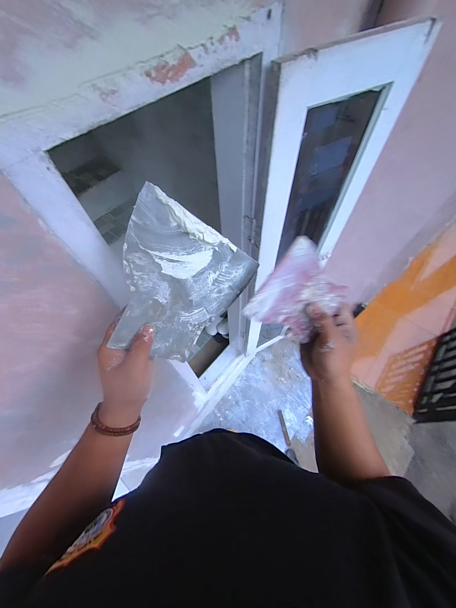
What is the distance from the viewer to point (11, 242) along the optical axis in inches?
8.91

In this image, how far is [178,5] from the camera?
222 millimetres

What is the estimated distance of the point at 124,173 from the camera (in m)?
1.50

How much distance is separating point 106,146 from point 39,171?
5.084ft

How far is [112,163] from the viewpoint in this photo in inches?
57.49

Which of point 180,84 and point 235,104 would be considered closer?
point 180,84

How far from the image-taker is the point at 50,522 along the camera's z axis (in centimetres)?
27.4

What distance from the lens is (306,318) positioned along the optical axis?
32.5 cm

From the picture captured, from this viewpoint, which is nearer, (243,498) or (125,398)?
(125,398)

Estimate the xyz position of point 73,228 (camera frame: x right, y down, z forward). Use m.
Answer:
(-0.175, -0.085, 0.263)

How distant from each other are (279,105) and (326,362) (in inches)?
15.59

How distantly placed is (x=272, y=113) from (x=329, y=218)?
411 millimetres

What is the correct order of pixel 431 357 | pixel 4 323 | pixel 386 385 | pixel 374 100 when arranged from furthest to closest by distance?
pixel 386 385 → pixel 431 357 → pixel 374 100 → pixel 4 323

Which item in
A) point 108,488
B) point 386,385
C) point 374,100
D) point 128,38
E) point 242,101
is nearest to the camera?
point 128,38

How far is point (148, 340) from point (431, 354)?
2.54 m

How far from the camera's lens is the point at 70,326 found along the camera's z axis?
0.34m

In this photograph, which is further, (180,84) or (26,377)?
(26,377)

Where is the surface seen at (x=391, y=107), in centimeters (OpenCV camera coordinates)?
(33.1, -39.6, 47.1)

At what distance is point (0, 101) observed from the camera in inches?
6.76

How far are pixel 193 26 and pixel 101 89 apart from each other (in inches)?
4.94

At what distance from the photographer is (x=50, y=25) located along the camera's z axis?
6.72 inches

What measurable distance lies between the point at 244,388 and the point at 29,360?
5.840 ft

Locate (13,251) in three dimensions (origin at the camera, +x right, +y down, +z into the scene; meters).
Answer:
(-0.213, -0.052, 0.232)
